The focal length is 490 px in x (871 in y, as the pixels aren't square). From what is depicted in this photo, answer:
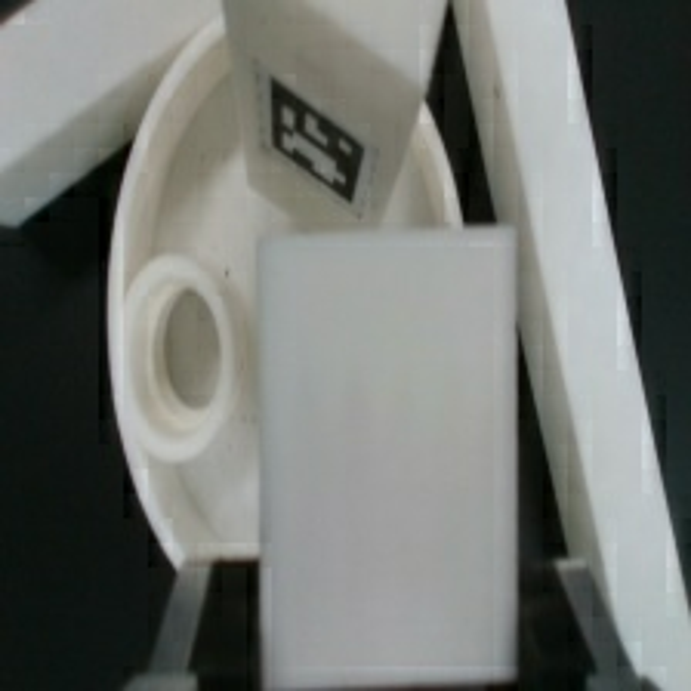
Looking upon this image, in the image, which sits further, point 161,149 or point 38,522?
point 38,522

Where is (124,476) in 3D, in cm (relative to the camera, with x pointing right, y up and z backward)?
(-7.7, -2.6, -16.7)

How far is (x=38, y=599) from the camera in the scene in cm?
16.9

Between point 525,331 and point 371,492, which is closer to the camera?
point 371,492

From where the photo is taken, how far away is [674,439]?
168mm

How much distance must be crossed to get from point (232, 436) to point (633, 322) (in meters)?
0.136

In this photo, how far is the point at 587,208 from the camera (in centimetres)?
13.5

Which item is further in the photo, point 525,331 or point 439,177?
point 525,331

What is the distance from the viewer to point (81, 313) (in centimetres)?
16.5

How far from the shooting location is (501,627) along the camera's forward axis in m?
0.073

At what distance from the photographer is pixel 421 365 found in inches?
2.80

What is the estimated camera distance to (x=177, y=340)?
0.522ft

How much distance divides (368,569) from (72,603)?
0.142 m

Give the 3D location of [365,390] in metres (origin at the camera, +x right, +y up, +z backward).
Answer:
(0.002, -0.004, -0.071)

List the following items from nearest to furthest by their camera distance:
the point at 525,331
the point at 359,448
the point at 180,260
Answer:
the point at 359,448 → the point at 180,260 → the point at 525,331

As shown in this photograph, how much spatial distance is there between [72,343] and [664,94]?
0.205m

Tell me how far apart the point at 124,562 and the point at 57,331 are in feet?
0.164

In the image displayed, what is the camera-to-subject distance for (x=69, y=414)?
0.167 m

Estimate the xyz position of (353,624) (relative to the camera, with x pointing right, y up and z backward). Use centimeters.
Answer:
(0.0, -2.4, -7.2)

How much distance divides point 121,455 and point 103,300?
0.030 metres

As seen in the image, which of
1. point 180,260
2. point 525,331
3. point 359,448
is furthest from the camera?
point 525,331

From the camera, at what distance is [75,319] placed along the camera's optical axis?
0.543 feet

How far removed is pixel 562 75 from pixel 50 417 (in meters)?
0.173
